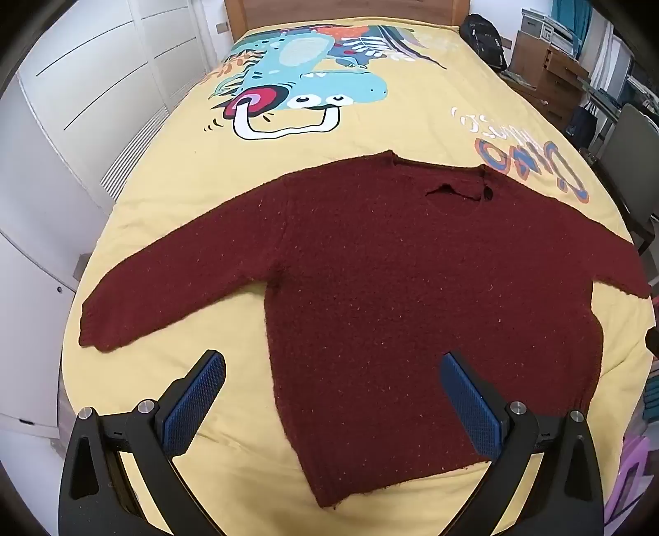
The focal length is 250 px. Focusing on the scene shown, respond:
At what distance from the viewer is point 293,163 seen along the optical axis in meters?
0.459

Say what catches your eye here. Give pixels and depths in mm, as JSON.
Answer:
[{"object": "dark red knitted sweater", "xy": [412, 296], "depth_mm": 330}]

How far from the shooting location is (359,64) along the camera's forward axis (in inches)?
29.11

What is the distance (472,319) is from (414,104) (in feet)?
1.951

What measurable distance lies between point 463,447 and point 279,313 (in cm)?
29.5

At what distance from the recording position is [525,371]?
0.268m

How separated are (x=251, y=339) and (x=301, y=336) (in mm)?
69

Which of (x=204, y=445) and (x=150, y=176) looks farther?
(x=150, y=176)

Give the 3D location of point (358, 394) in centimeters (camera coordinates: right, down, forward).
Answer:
(3.1, 13.3, 27.6)

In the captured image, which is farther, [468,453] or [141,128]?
[141,128]

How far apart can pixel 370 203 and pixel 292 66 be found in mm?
839

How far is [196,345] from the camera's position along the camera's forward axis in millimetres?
316

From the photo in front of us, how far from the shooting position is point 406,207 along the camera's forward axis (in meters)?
0.385

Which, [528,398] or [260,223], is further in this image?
[260,223]

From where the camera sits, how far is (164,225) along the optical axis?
416mm

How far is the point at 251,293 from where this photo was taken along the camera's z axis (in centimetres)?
34.6

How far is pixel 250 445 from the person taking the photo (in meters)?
0.253

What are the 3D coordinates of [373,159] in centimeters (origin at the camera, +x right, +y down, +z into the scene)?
(7.5, -21.7, 42.4)
